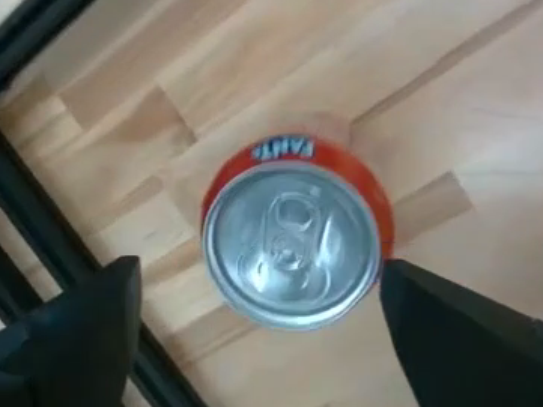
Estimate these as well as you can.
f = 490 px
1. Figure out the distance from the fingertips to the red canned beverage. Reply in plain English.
The red canned beverage sits 7.7 cm from the gripper's fingertips.
